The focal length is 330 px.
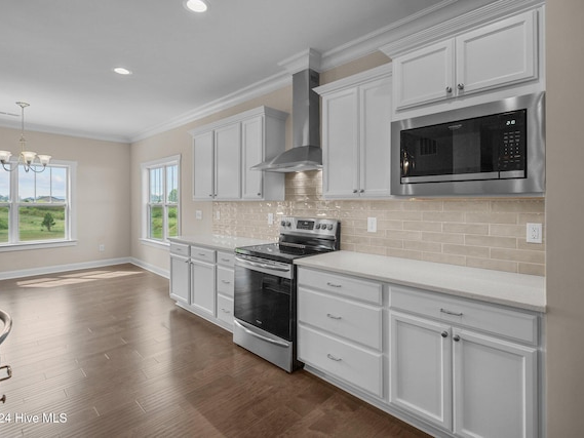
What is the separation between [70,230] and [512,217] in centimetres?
737

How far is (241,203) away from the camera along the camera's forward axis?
437 cm

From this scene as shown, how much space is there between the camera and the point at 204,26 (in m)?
2.72

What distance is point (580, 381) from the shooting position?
136 centimetres

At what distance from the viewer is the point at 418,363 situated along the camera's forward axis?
6.21 ft

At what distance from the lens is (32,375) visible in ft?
8.66

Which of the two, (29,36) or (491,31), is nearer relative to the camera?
(491,31)

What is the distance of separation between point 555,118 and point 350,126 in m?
1.50

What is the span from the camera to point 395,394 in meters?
2.00

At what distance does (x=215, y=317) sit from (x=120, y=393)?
1.31 metres

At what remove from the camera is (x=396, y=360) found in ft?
6.52

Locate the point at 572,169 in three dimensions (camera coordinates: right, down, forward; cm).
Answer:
(122, -21, 139)

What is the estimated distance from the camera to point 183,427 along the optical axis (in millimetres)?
2035

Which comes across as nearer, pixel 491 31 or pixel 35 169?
pixel 491 31

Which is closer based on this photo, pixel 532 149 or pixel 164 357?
pixel 532 149

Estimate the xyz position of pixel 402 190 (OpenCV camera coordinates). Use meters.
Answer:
(0.77, -0.20, 2.26)

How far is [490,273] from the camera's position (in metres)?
2.09

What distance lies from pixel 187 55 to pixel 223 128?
36.4 inches

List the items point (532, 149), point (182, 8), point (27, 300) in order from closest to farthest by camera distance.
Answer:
point (532, 149) < point (182, 8) < point (27, 300)

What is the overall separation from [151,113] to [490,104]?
4.97 meters

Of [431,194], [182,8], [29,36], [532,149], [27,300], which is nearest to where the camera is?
[532,149]

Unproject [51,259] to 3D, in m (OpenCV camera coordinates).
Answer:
(-4.53, 0.76, 6.35)

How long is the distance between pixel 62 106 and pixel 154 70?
230 cm
